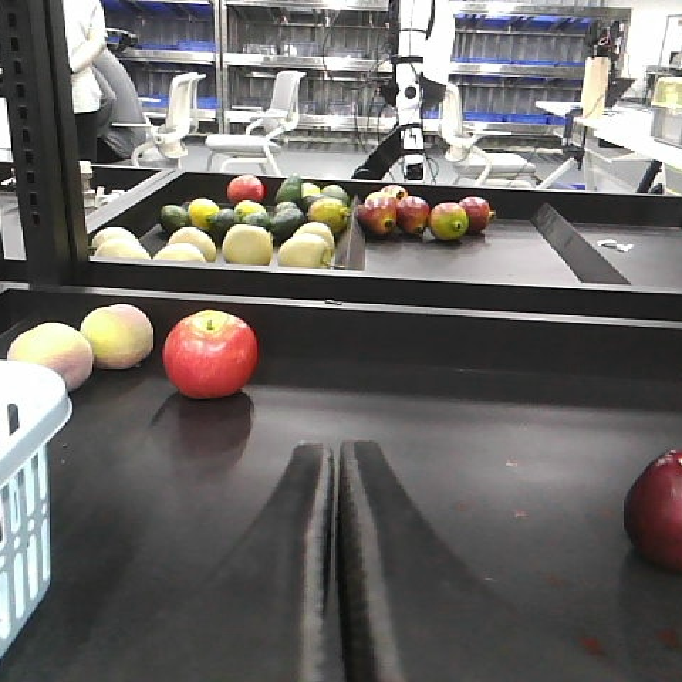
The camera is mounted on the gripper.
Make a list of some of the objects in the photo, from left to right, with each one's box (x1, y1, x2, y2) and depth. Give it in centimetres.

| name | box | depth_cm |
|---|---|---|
| green avocado | [159, 205, 190, 237] | 132.9 |
| red apple | [162, 310, 259, 399] | 71.2 |
| green avocado | [209, 209, 239, 244] | 130.4 |
| red apple | [226, 175, 266, 205] | 153.2 |
| green avocado | [269, 207, 305, 244] | 133.2 |
| green avocado | [274, 175, 303, 203] | 150.4 |
| dark red apple | [357, 195, 398, 237] | 137.5 |
| dark red apple | [396, 196, 429, 236] | 139.8 |
| dark red apple | [459, 196, 494, 234] | 143.1 |

